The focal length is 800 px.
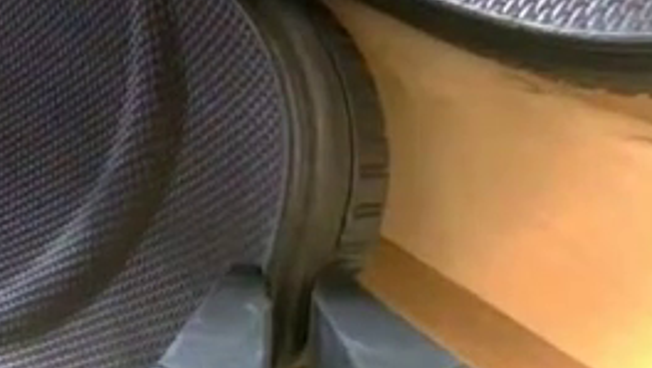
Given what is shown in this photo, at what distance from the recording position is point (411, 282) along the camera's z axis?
14.2 cm

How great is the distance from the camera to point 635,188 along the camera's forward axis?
127 millimetres

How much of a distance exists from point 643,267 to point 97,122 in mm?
85

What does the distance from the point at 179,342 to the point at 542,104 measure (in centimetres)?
7.8

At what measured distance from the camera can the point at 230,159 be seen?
114 mm

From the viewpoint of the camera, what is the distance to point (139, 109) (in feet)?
0.390

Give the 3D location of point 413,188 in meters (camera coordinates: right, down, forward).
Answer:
(0.015, 0.001, 0.143)

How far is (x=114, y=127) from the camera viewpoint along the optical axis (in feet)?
0.393

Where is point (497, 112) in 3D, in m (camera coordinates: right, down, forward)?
(0.028, -0.012, 0.136)

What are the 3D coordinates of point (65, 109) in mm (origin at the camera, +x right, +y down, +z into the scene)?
(-41, -12, 122)

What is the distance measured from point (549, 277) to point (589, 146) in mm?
21

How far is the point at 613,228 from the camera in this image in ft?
0.421

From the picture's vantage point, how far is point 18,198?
0.409 feet

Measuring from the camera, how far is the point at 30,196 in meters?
0.124

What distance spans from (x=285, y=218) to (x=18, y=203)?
0.046m

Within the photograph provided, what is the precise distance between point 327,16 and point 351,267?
4.2cm

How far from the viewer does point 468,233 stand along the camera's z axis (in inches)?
5.44

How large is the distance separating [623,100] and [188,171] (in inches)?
2.64
